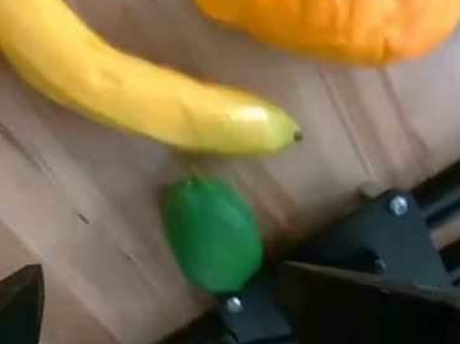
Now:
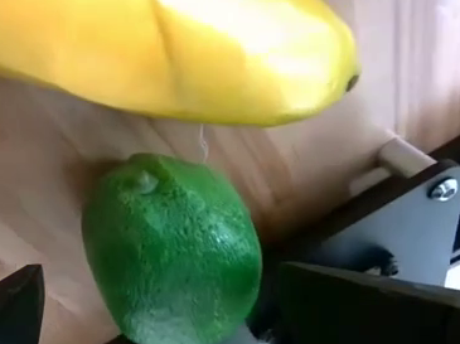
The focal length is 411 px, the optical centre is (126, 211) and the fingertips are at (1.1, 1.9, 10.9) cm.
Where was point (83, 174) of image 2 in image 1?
[163, 192]
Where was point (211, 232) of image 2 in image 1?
[221, 205]
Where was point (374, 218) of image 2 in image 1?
[355, 227]
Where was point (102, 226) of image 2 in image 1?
[172, 221]
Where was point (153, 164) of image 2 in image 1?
[193, 176]
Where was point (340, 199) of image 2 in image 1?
[335, 219]
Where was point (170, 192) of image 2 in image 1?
[201, 188]
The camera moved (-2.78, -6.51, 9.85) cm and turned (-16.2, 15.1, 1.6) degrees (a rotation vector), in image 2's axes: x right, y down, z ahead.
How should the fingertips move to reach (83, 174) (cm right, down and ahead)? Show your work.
Match in image 1: (163, 192)
Lens distortion: small
Without the rotation = (163, 192) rotated by (16.2, -15.1, -1.6) degrees = (50, 70)
Parallax in y = 70 - 174 = -104 px
Pixels from centre = 70 - 211 = -141 px
Depth = (focal length · move down - pixels from centre · move ahead) / parallax = (411 · (-6.51) - (-141) · 9.85) / (-104) = (-2675.61 - (-1388.85)) / (-104) = -1286.76 / (-104) = 12.4 cm
Right of the camera = (x - centre x) · depth / focal length = (83 - 126) · 12.4 / 411 = -1.3 cm
Down from the camera = (y - centre y) · depth / focal length = (174 - 211) · 12.4 / 411 = -1.1 cm
Offset = (right, down, depth) - fingertips = (-1.3, -1.1, 12.4) - (1.1, 1.9, 10.9) = (-2.4, -3.0, 1.5) cm
Between the fingers? no
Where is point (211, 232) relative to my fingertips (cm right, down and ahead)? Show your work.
Match in image 1: (221, 205)
Lens distortion: small
Without the rotation = (221, 205) rotated by (16.2, -15.1, -1.6) degrees = (110, 85)
Parallax in y = 85 - 232 = -147 px
Pixels from centre = 85 - 211 = -126 px
Depth = (focal length · move down - pixels from centre · move ahead) / parallax = (411 · (-6.51) - (-126) · 9.85) / (-147) = (-2675.61 - (-1241.1)) / (-147) = -1434.51 / (-147) = 9.8 cm
Right of the camera = (x - centre x) · depth / focal length = (211 - 126) · 9.8 / 411 = 2.0 cm
Down from the camera = (y - centre y) · depth / focal length = (232 - 211) · 9.8 / 411 = 0.5 cm
Offset = (right, down, depth) - fingertips = (2.0, 0.5, 9.8) - (1.1, 1.9, 10.9) = (0.9, -1.4, -1.1) cm
Between the fingers? maybe
